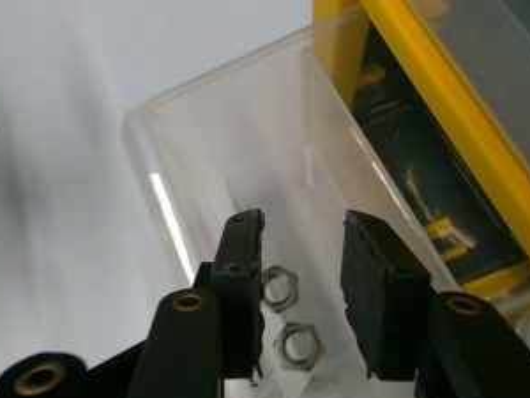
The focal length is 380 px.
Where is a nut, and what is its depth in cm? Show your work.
Pixel: (292, 363)
Opposite edges: (276, 347), (322, 347)
Apparent size = 322 - 276 = 46 px
Real size ≈ 2.1 cm
Distance = focal length · real size / apparent size = 380 · 2.1 / 46 = 17.3 cm
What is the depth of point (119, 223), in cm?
24.1
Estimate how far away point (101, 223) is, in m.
0.24
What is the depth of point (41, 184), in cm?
25.5
